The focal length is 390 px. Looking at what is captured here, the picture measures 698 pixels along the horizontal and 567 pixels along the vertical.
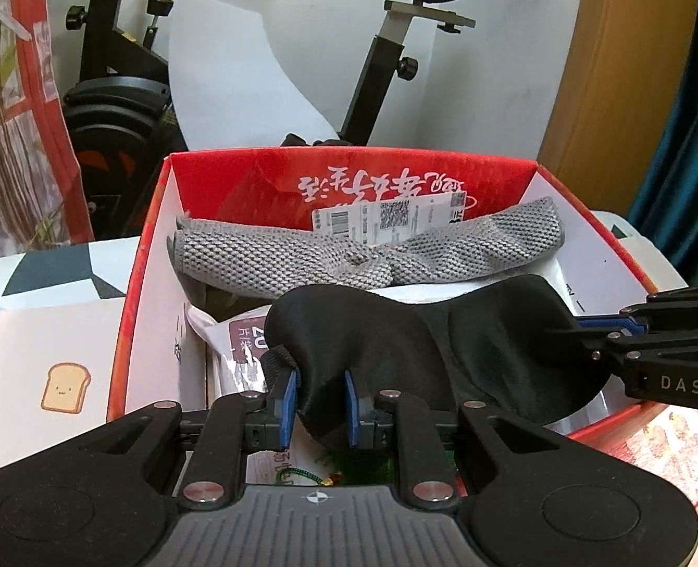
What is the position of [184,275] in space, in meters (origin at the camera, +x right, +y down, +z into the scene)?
(-0.104, -0.005, 0.230)

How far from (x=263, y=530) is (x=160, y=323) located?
0.145m

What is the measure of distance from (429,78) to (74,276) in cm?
108.2

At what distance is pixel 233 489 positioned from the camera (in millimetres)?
59

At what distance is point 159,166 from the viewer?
72.0 cm

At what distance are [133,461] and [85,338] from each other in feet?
0.883

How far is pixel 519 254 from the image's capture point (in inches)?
10.68

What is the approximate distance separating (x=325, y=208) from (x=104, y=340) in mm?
209

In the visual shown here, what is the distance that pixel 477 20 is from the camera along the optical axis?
0.758m

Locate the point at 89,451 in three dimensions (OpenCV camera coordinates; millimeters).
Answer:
(-52, 34, 61)

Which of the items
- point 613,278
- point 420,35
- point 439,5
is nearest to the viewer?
point 613,278

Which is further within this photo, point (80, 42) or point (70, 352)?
point (80, 42)

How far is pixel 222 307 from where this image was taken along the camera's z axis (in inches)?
9.55

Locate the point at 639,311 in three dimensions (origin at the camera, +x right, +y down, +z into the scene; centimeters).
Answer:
(17.3, 1.6, 18.2)

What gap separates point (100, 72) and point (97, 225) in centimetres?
35.8

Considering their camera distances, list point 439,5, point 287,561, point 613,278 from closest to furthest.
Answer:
point 287,561, point 613,278, point 439,5

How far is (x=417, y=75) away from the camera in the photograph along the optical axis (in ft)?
3.401

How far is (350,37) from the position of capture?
904 mm

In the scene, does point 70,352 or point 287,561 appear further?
point 70,352

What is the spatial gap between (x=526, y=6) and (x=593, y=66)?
0.768ft

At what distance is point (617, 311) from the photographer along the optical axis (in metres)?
0.231

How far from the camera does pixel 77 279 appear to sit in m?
0.315
